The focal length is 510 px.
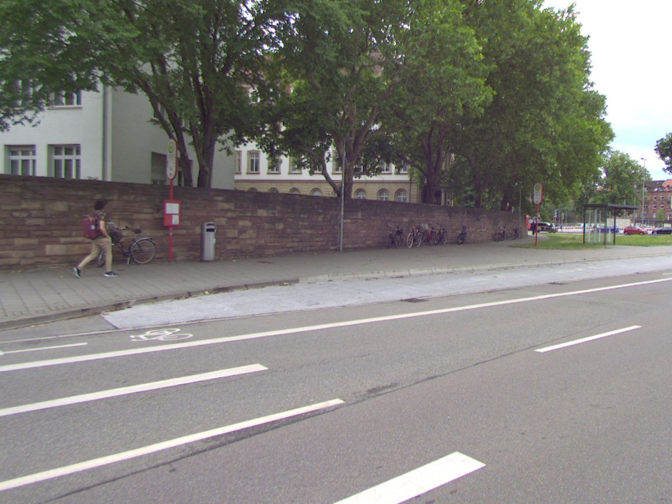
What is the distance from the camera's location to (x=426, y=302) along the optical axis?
1089 cm

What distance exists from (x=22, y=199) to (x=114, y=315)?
6.22 metres

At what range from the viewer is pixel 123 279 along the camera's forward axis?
12247mm

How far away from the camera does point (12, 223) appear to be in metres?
13.2

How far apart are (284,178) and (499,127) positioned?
4404 cm

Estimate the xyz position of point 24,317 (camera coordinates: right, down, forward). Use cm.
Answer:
(-463, 94, 817)

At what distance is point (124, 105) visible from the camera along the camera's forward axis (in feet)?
75.5

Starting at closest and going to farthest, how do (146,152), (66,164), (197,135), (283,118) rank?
(197,135) → (283,118) → (146,152) → (66,164)

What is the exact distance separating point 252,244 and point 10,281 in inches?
312

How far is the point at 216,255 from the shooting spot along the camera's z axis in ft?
56.5

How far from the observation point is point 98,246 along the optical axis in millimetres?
12462

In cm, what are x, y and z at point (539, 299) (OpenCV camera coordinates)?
(454, 102, 1111)

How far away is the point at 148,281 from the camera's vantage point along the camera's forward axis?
39.5ft

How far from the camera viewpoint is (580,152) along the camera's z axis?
29.0 m

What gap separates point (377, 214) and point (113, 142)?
38.5 feet

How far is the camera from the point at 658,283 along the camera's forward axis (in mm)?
14128

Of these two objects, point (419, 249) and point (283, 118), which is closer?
point (283, 118)

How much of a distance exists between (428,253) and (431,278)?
21.3 feet

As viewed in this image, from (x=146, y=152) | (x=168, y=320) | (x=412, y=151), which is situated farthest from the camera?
(x=412, y=151)

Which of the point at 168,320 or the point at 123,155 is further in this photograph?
the point at 123,155

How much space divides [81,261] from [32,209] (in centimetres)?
244

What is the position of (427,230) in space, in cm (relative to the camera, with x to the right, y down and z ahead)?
(494, -108, 2710)

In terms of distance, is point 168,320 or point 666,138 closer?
point 168,320
